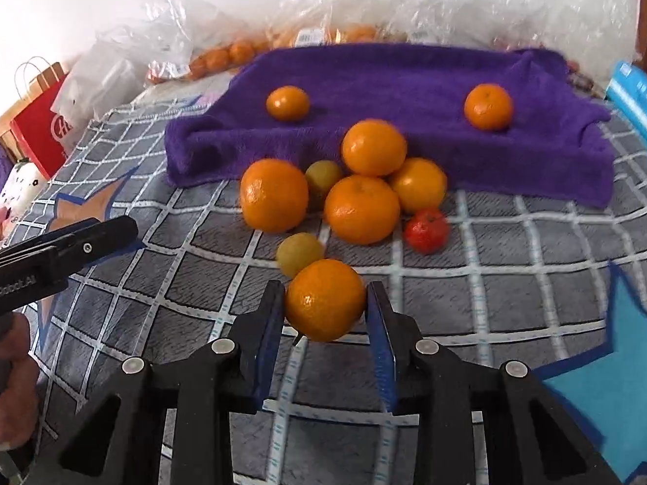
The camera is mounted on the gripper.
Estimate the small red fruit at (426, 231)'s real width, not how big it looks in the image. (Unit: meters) About 0.024 m
